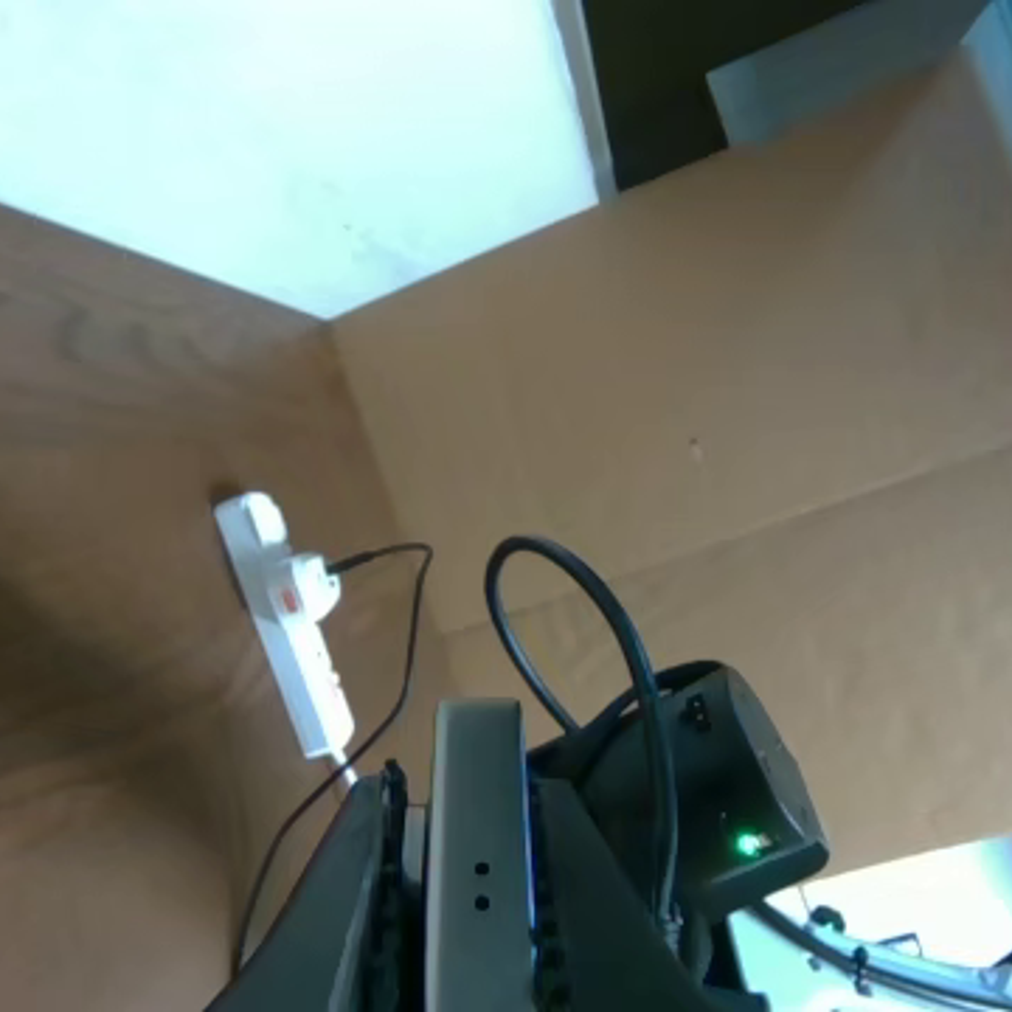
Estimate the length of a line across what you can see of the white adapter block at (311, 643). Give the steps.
Physical span ≈ 20.9 cm
Opposite edges: (254, 493), (348, 740)
Apparent span = √((348 - 254)² + (740 - 493)²) = 264 px
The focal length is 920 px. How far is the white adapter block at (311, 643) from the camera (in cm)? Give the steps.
Depth = focal length · physical span / apparent span = 920 · 20.9 / 264 = 72.8 cm
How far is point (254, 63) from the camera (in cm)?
52.7
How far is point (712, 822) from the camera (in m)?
0.249
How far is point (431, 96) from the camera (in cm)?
65.2
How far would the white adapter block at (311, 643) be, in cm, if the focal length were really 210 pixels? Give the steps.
Depth = focal length · physical span / apparent span = 210 · 20.9 / 264 = 16.6 cm
